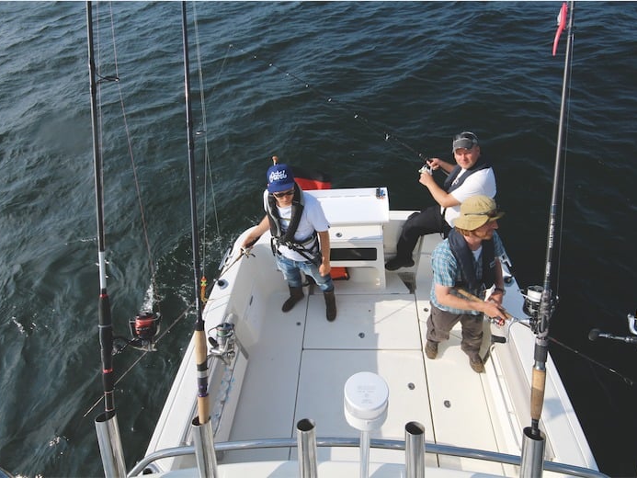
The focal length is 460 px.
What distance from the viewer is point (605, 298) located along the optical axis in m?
5.42

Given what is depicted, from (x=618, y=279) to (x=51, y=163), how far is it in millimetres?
9757

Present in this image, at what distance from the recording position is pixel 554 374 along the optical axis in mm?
2990

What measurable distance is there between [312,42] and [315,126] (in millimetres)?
4182

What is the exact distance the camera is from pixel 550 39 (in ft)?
34.9

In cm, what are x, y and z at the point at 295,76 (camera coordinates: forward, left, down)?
(1075, 53, -377)

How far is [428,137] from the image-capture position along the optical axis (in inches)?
328

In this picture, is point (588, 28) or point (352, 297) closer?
point (352, 297)

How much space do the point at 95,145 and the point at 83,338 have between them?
160 inches

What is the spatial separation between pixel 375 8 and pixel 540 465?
47.2 ft

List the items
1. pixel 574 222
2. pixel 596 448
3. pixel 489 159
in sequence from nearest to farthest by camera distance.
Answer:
pixel 596 448 < pixel 574 222 < pixel 489 159

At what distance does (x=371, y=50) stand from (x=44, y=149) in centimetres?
768

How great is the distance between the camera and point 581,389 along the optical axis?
4578 mm

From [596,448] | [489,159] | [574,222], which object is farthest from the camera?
[489,159]

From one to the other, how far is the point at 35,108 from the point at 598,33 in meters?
13.1

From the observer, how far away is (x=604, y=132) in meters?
7.76

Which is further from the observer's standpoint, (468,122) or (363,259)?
(468,122)

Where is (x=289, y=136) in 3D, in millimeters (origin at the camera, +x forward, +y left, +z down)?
(8977, 567, -1990)

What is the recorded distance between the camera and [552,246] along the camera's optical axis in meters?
2.46

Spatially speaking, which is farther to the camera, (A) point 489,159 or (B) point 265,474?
(A) point 489,159

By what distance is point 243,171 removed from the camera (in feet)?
27.3

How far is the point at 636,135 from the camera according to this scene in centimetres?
760

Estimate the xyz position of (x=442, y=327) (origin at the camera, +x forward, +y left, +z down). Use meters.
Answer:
(3.31, -0.90, 0.64)
